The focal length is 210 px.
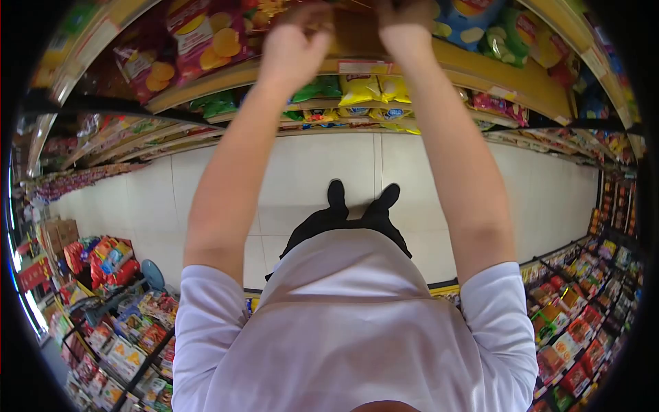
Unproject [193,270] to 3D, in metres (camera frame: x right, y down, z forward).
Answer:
(-0.167, 0.078, 0.208)

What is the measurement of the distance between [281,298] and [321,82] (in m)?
0.523

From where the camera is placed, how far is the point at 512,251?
0.650 feet

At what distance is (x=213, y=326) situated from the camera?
17.6 centimetres

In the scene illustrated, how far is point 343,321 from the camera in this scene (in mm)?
217

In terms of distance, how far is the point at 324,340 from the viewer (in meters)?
0.191

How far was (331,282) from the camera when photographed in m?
0.283

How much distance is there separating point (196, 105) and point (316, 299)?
0.615 metres

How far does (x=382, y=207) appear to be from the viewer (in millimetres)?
1275

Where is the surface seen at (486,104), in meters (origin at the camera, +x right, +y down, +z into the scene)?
(0.470, -0.307, 0.453)

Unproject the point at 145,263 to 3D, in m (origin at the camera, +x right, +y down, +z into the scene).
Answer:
(-2.028, 0.632, 1.570)

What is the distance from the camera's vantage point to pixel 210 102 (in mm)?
470

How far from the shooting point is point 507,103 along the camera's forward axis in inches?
16.57

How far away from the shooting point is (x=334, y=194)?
134.9 cm
